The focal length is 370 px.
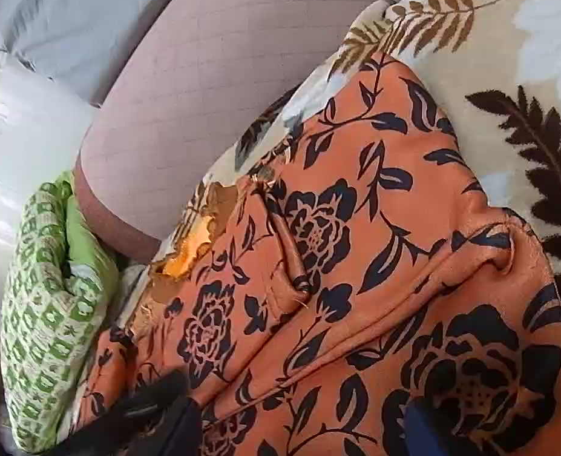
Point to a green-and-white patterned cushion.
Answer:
(51, 310)

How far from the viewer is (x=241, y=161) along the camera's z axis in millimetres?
408

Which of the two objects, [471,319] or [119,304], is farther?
[119,304]

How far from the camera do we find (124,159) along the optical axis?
0.501 m

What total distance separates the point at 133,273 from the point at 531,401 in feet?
1.955

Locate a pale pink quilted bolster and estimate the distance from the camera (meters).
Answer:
(269,32), 0.399 meters

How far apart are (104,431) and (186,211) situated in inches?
14.43

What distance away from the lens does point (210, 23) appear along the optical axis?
16.16 inches

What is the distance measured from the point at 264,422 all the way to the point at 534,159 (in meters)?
0.185

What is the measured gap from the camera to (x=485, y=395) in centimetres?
9.7

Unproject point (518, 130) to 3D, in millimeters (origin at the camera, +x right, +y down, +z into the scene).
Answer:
(108, -51, 144)

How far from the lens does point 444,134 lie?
0.173 metres

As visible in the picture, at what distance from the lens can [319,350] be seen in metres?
0.165

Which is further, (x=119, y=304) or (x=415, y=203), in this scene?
(x=119, y=304)

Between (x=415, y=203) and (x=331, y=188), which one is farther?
(x=331, y=188)

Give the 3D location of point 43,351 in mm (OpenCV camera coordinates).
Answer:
(-395, 182, 497)

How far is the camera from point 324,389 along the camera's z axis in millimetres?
157

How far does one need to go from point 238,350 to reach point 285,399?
0.176 ft

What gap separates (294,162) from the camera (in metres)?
0.260
